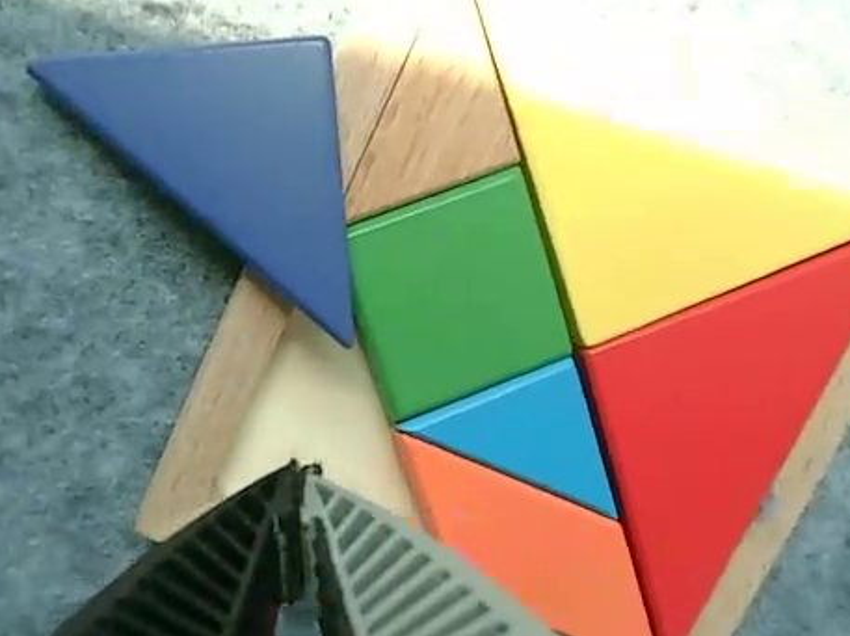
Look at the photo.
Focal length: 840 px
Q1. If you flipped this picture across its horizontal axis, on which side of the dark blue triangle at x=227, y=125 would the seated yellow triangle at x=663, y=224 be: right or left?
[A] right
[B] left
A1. [A]

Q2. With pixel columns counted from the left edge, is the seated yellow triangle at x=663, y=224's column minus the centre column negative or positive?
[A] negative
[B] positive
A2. [B]

